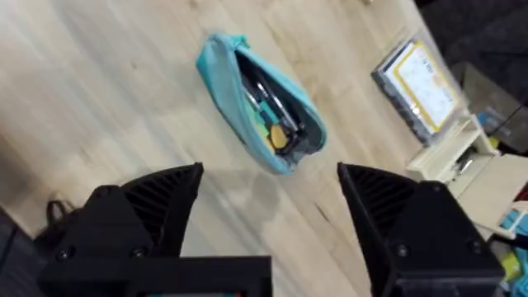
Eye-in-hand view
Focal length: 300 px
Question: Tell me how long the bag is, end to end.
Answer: About 22.8 centimeters.

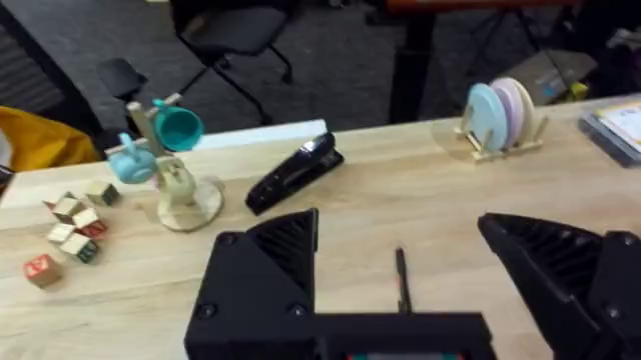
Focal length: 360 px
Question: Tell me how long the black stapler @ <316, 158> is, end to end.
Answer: About 17.2 centimeters.

